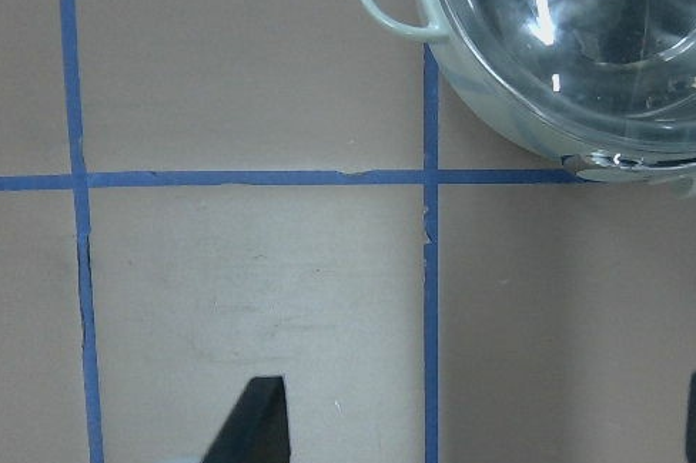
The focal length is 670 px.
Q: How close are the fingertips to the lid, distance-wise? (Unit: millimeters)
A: approximately 276 mm
